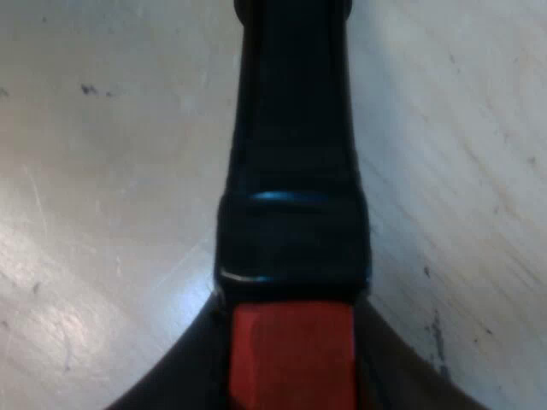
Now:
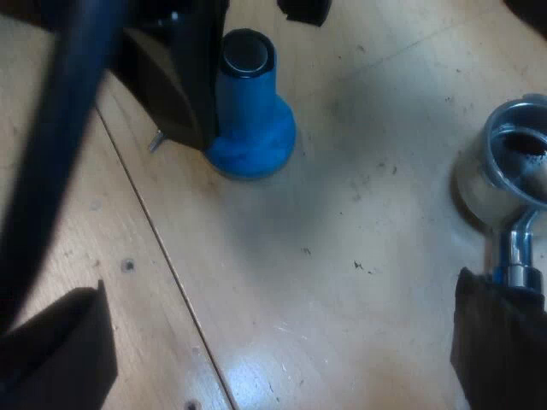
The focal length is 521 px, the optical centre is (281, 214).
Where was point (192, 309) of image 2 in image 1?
out of view
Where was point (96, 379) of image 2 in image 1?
on the gripper
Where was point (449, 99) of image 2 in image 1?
out of view
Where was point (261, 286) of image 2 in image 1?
out of view
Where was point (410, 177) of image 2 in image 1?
out of view
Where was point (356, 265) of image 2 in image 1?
[80, 92]
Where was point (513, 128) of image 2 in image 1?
out of view
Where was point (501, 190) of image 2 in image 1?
out of view
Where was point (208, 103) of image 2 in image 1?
out of view
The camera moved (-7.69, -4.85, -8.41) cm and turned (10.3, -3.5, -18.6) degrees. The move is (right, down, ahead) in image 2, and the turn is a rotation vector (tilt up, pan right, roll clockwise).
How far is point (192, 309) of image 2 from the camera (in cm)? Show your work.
Same point in image 1: out of view, so can't triangulate
Depth by eye ≈ 23.8 cm
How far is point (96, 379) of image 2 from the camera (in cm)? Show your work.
Same point in image 1: it moves with the camera, so can't triangulate
Depth by eye ≈ 10.2 cm
